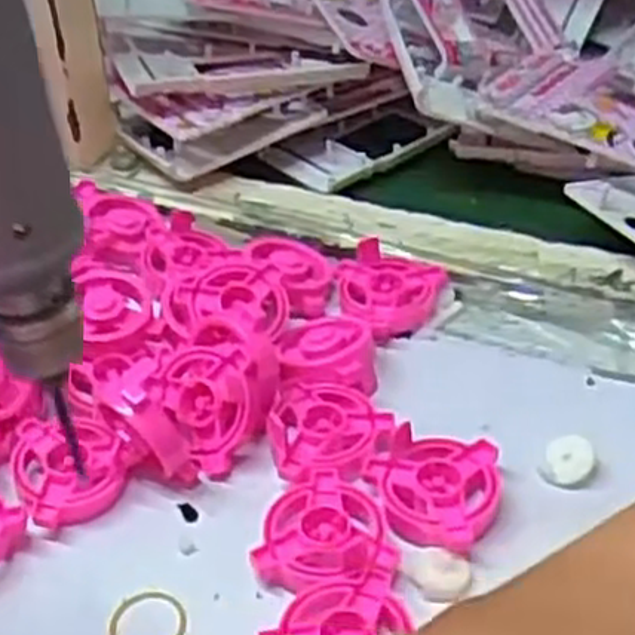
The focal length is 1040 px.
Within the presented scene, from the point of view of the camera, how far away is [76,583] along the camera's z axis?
405 mm

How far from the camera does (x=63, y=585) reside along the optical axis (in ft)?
1.330

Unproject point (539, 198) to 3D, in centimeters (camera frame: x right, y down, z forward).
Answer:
(12.7, -6.9, 60.2)

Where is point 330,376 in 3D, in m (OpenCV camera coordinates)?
(0.006, 0.026, 0.468)

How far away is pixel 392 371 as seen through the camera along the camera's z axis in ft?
1.636

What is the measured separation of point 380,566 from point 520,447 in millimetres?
93

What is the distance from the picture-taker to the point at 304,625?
1.219 feet

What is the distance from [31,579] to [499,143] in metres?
0.347

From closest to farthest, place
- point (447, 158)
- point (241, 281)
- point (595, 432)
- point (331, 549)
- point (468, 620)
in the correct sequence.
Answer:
1. point (468, 620)
2. point (331, 549)
3. point (595, 432)
4. point (241, 281)
5. point (447, 158)

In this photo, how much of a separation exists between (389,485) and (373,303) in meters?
0.122

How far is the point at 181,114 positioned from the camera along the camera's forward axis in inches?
23.78

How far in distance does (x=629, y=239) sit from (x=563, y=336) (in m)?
0.061

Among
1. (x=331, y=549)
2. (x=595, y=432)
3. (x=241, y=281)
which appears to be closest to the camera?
(x=331, y=549)

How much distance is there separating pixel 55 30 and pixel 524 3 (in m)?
0.309

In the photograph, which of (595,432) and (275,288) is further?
(275,288)

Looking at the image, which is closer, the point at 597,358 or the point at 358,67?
the point at 597,358

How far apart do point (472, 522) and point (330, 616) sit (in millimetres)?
71

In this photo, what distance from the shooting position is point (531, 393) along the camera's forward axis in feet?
1.581

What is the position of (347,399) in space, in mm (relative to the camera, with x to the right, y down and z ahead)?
(13, 37, 461)

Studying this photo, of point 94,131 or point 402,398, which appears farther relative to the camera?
point 94,131

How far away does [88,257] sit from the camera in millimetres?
537

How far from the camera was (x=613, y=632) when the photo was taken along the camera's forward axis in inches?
9.23

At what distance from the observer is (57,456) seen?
435mm
